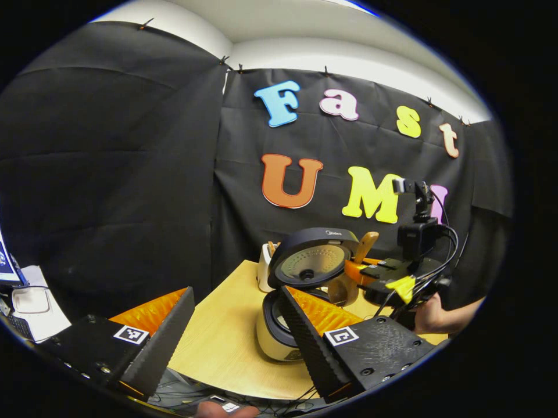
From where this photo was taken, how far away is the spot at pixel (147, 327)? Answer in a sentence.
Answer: The spot at pixel (147, 327) has a depth from the camera of 6.2 cm.
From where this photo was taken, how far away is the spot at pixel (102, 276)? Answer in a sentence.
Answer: The spot at pixel (102, 276) has a depth from the camera of 42.7 cm.
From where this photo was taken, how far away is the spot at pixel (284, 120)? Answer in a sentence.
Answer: The spot at pixel (284, 120) has a depth from the camera of 89.6 cm.
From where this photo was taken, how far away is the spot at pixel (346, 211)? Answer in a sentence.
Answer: The spot at pixel (346, 211) has a depth from the camera of 92.8 cm.
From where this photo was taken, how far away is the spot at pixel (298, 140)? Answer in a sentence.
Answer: The spot at pixel (298, 140) has a depth from the camera of 91.3 cm.
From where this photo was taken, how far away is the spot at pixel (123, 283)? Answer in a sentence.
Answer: The spot at pixel (123, 283) has a depth from the camera of 51.5 cm.
